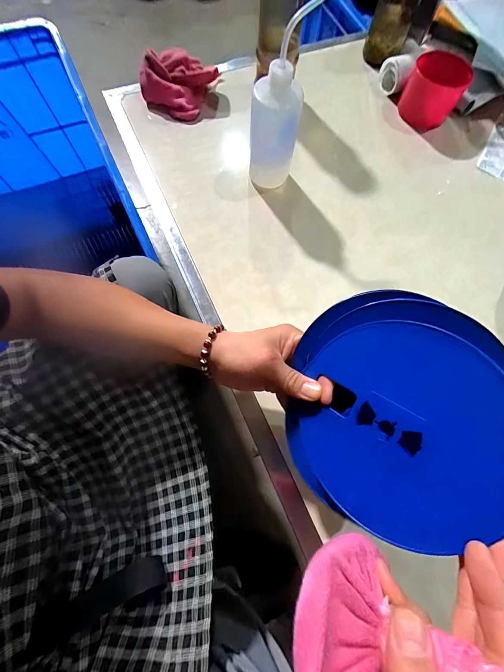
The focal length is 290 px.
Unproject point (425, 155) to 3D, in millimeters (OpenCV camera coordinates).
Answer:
(340, -353, 570)

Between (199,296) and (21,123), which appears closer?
(199,296)

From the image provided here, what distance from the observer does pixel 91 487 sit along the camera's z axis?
1.386 ft

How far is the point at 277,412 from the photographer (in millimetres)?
389

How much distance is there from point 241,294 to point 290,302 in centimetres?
7.6

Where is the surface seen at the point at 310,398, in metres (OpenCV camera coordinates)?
(0.056, 0.060, 0.282)

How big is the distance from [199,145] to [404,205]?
0.396 m

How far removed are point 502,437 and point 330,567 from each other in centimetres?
13.9

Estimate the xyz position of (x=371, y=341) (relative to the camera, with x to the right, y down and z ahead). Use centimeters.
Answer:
(10.2, 0.5, 24.8)

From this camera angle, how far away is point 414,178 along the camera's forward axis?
0.544 metres

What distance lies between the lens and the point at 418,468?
0.220m

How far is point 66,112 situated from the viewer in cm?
76.4

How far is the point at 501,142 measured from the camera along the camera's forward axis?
1.874 ft

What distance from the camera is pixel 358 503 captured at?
0.253 metres

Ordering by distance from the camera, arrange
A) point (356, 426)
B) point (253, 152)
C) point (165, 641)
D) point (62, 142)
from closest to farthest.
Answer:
point (356, 426)
point (165, 641)
point (253, 152)
point (62, 142)

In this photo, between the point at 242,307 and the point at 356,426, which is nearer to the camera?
the point at 356,426

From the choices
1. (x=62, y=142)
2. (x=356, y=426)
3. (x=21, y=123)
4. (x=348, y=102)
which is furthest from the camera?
(x=62, y=142)

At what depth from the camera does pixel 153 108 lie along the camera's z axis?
574 mm

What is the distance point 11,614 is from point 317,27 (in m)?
1.426

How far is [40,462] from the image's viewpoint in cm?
37.5

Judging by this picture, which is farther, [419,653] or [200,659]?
[200,659]

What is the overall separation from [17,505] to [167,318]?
22.1 centimetres

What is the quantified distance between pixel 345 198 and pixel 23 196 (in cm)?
103.3
